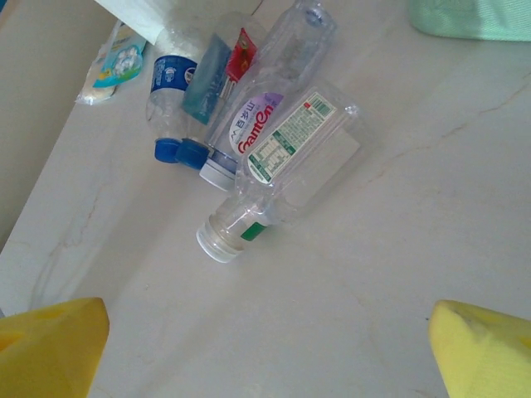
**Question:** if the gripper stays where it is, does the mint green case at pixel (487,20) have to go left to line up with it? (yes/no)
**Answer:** yes

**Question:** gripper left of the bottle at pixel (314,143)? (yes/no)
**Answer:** yes

